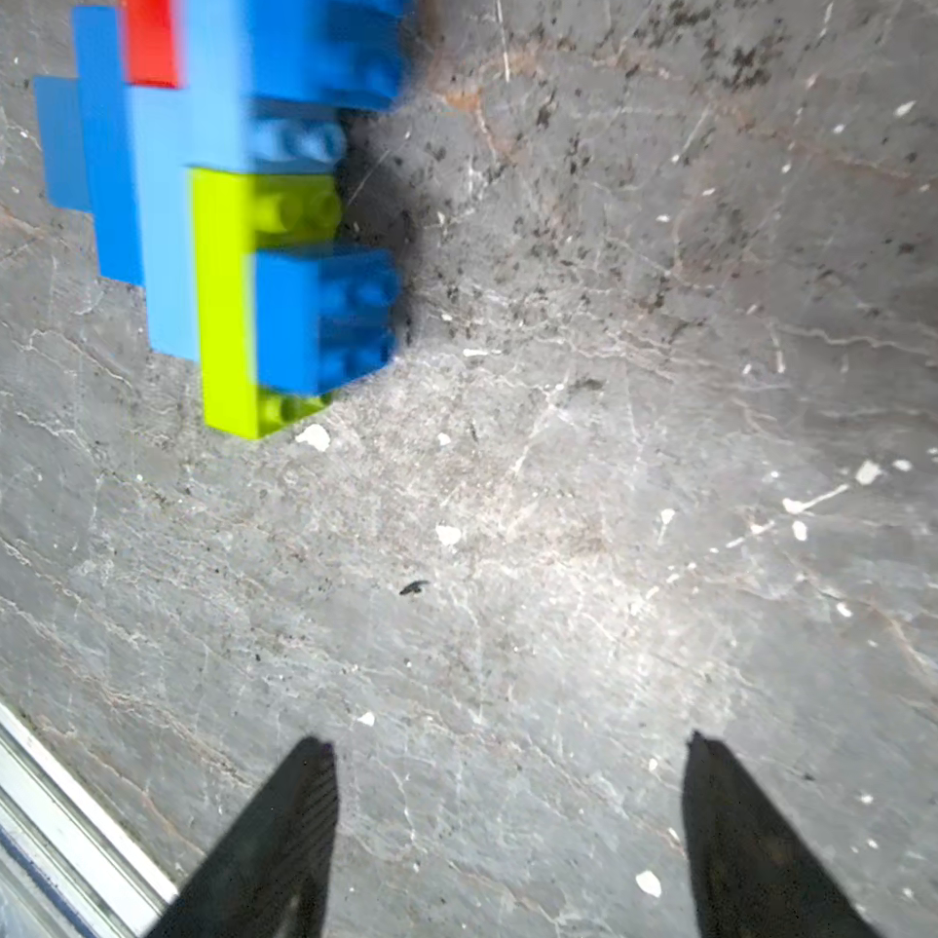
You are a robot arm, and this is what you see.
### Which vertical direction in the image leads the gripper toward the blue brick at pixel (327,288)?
Up

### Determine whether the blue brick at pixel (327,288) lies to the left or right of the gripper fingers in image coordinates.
Left

